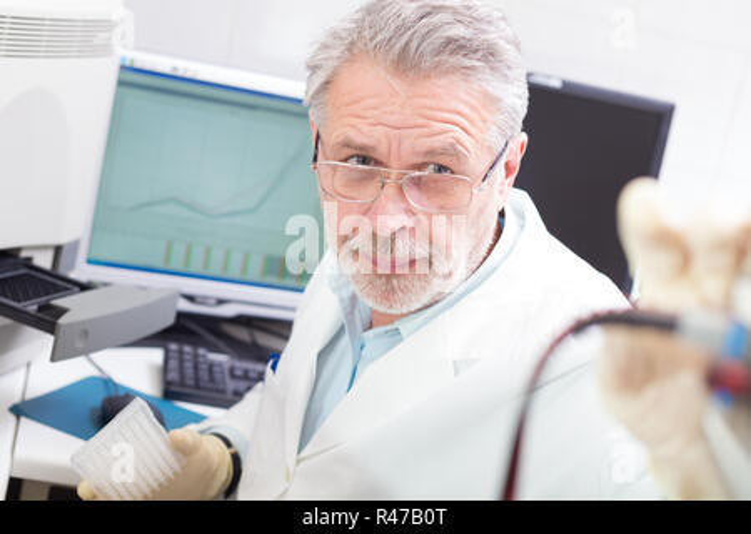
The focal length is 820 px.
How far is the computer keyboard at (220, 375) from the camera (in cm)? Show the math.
Edges: (163, 367), (263, 380)
True size ≈ 16.4 cm
Size in pixels = √((263 - 163)² + (380 - 367)²) = 101 px
Depth = focal length · true size / size in pixels = 820 · 16.4 / 101 = 133.1 cm
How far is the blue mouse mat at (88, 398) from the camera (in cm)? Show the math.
Edges: (10, 409), (204, 419)
True size ≈ 27.9 cm
Size in pixels = √((204 - 10)² + (419 - 409)²) = 194 px
Depth = focal length · true size / size in pixels = 820 · 27.9 / 194 = 117.9 cm
